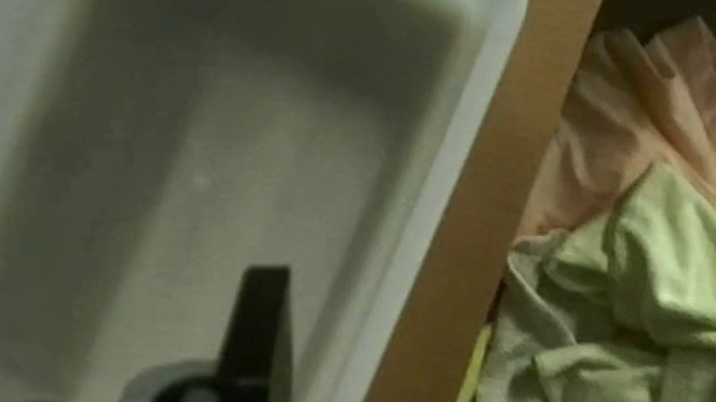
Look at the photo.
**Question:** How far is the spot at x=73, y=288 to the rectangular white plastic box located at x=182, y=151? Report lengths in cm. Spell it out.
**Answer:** ten centimetres

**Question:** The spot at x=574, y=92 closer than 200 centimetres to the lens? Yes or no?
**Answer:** yes

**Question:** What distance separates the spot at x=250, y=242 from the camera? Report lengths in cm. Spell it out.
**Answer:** fifty-seven centimetres

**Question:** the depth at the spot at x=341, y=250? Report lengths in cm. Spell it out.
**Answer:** fifty-seven centimetres

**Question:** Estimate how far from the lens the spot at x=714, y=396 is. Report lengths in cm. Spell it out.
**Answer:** seventy-two centimetres

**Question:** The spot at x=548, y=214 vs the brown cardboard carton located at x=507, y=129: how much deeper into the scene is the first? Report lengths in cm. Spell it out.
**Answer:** twenty-two centimetres

